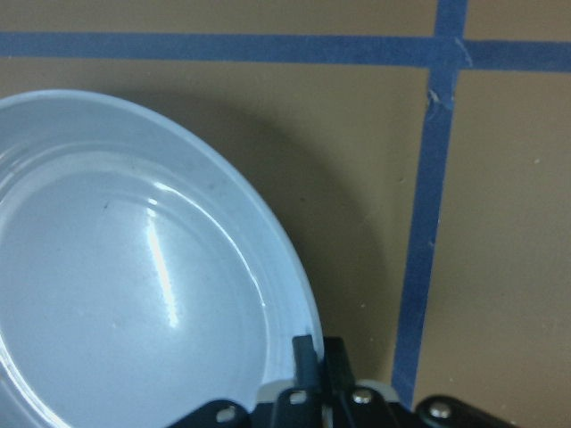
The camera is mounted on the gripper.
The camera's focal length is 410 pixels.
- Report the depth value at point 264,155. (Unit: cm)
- About 16.6 cm.
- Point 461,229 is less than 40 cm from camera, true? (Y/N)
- Y.
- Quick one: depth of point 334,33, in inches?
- About 6.0 in.
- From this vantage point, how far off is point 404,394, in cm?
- About 17.6 cm.
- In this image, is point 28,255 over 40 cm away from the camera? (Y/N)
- N.
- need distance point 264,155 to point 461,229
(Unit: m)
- About 0.081 m.
